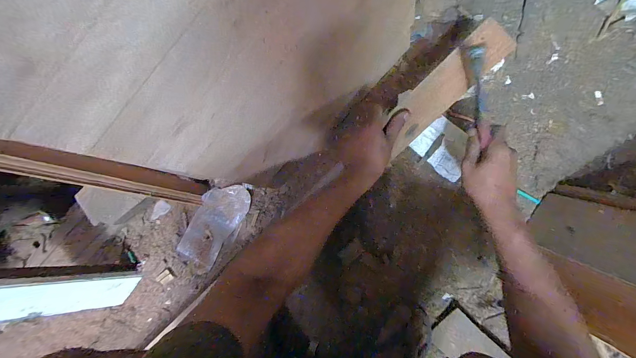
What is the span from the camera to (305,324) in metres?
0.638

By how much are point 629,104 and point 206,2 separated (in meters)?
0.820

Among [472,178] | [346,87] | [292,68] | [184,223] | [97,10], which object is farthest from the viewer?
[184,223]

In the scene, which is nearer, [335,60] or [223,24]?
[223,24]

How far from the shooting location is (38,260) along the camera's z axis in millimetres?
739

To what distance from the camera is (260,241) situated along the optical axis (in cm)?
68.5

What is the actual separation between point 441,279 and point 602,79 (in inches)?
21.59

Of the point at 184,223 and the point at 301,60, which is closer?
the point at 301,60

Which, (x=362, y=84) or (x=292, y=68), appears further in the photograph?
(x=362, y=84)

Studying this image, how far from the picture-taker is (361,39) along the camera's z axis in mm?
461

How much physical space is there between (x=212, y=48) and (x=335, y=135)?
37.3 centimetres

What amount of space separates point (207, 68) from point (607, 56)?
0.807 meters

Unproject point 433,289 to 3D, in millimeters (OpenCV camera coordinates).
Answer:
(258, 247, 610)

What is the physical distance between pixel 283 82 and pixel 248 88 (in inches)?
2.29

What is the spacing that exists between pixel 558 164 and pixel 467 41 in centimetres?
36.5

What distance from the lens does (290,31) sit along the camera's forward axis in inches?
13.01

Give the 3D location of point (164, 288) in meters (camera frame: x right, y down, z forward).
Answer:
(-0.399, 0.285, 0.715)

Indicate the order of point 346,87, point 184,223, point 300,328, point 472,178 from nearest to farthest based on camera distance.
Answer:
point 472,178 < point 346,87 < point 300,328 < point 184,223

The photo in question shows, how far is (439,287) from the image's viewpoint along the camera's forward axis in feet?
2.006

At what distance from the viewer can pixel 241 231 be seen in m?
0.675

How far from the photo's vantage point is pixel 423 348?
1.911ft

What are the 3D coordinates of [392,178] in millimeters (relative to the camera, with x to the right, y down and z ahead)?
(169, -1, 623)

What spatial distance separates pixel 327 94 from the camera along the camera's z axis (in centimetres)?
51.3
